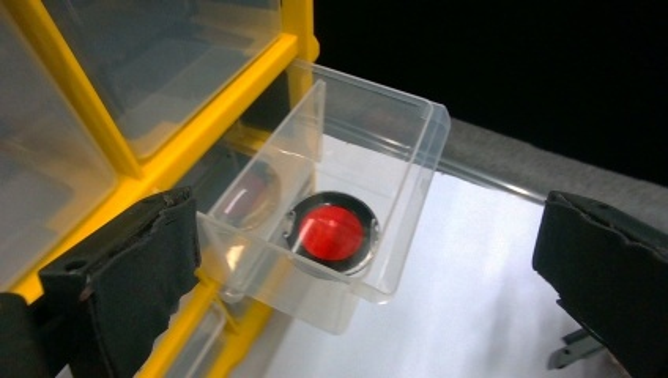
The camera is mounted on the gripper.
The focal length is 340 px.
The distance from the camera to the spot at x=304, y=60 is 20.3 centimetres.
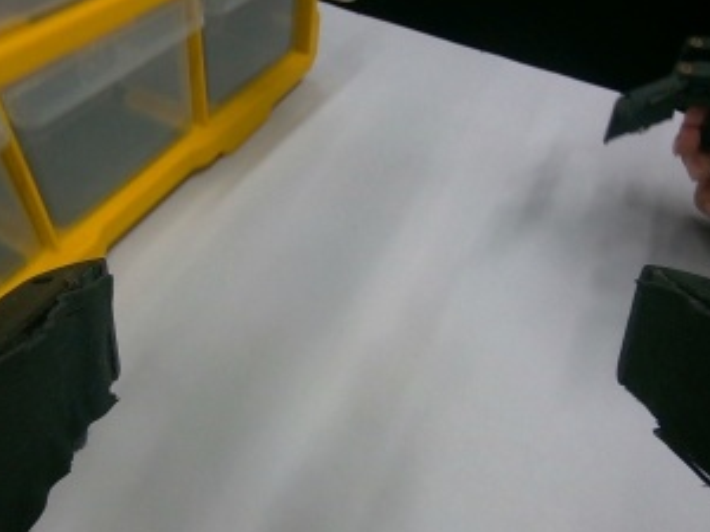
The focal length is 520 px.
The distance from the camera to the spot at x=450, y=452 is 22.6 centimetres.
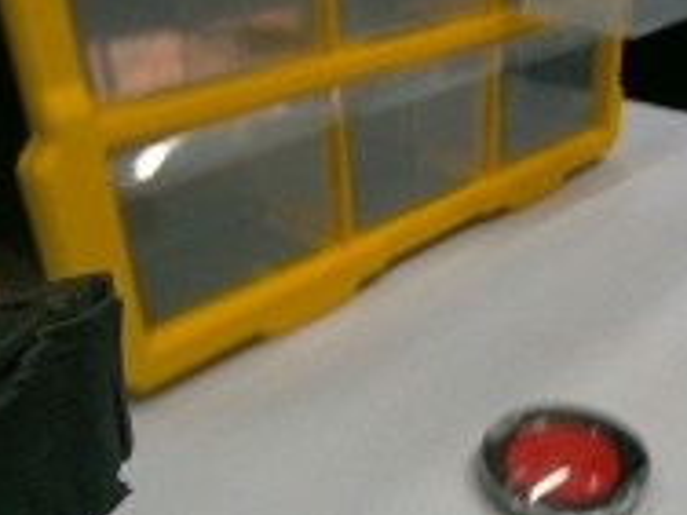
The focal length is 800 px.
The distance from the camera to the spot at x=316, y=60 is 36.0 centimetres.
